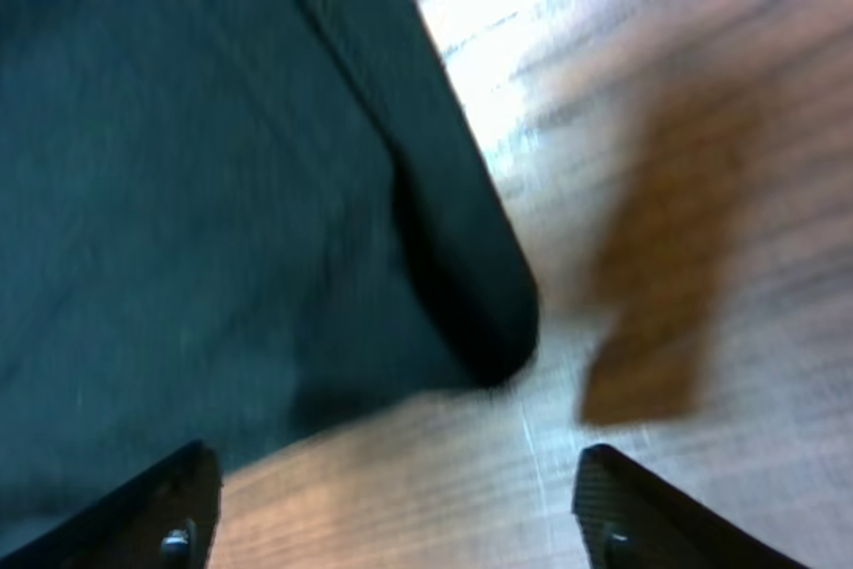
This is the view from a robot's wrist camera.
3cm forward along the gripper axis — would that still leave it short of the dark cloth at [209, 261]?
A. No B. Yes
B. Yes

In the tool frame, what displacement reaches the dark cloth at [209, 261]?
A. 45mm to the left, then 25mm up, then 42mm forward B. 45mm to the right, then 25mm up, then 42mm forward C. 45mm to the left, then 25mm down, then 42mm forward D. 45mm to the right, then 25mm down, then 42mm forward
A. 45mm to the left, then 25mm up, then 42mm forward

